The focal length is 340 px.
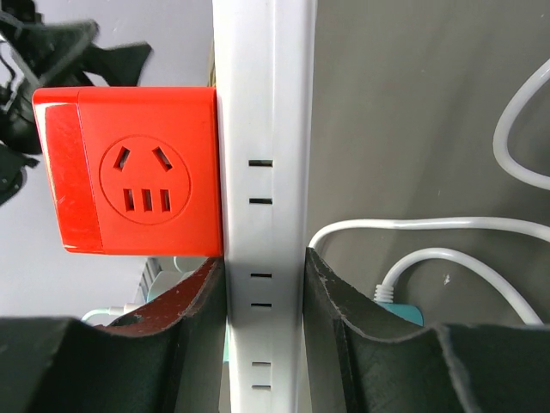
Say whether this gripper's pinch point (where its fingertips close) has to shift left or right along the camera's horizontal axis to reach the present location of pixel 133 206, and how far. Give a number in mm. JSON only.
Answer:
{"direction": "left", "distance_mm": 47}

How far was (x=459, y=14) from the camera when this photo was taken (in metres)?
0.237

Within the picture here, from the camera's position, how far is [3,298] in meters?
0.707

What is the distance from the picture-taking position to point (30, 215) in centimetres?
67.7

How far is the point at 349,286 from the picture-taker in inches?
4.03

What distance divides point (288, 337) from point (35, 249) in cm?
76.3

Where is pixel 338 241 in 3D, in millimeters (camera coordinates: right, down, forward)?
(57, 29, 302)

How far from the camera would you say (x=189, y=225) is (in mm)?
123

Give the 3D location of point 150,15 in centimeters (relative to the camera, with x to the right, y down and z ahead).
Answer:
(-24.0, -37.4, 64.5)

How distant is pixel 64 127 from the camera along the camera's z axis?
0.365 feet

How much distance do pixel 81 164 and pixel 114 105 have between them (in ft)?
0.081

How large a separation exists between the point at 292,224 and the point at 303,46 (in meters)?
0.057

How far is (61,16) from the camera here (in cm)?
58.6

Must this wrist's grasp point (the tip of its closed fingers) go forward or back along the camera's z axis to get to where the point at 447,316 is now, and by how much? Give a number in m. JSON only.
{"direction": "forward", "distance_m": 0.062}

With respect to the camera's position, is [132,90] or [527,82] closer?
[132,90]

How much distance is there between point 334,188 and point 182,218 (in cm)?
21.4

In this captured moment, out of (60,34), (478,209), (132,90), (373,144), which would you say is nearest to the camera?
(132,90)

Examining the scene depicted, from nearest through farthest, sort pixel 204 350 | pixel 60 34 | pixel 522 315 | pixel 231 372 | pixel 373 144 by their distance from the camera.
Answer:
1. pixel 204 350
2. pixel 231 372
3. pixel 522 315
4. pixel 373 144
5. pixel 60 34

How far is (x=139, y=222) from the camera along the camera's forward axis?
4.84 inches

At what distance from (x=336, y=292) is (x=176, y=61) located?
0.717m

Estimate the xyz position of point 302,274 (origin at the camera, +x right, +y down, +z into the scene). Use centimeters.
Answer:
(1.1, 2.4, 12.7)

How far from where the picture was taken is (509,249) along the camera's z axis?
189mm

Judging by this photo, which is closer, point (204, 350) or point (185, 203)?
point (204, 350)

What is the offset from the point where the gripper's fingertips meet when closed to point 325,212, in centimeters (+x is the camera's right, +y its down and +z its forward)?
(5.2, -1.7, 17.3)

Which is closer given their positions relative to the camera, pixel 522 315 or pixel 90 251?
pixel 90 251

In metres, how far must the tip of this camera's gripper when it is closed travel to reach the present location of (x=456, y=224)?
0.135

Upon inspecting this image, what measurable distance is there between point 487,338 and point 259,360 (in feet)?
0.401
